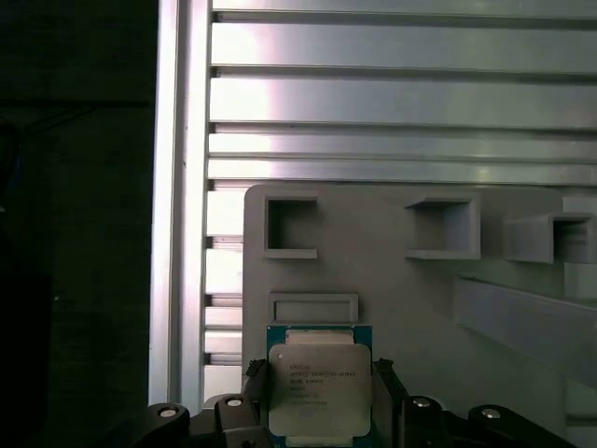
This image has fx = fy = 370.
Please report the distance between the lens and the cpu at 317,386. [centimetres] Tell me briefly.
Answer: Depth: 15.2 cm.
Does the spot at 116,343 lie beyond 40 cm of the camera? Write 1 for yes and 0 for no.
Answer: 1
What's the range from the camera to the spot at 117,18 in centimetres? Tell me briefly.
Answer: Close to 110.9 cm.
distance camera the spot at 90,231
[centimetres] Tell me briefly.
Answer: Roughly 109.6 cm from the viewpoint.
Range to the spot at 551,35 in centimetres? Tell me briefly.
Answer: 25.8 cm, roughly.
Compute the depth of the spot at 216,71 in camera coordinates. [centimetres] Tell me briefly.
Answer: Somewhere near 26.4 cm.
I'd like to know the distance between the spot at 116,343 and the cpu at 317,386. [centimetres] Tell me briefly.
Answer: Close to 111.3 cm.
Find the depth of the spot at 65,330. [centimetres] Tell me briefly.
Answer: About 108.4 cm from the camera.
